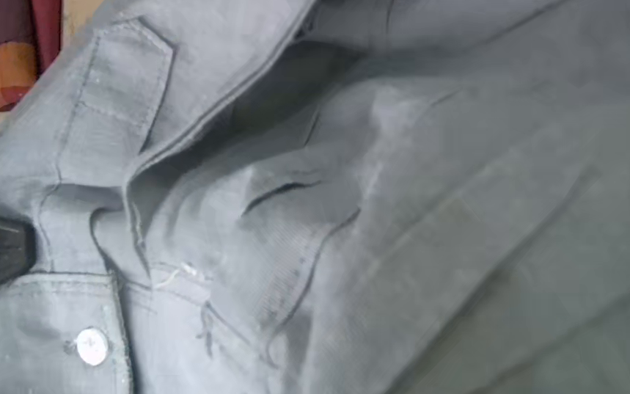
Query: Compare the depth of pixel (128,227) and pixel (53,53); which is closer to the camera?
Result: pixel (128,227)
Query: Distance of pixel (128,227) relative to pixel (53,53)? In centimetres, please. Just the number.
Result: 33.2
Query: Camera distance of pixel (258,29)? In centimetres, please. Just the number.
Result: 15.2
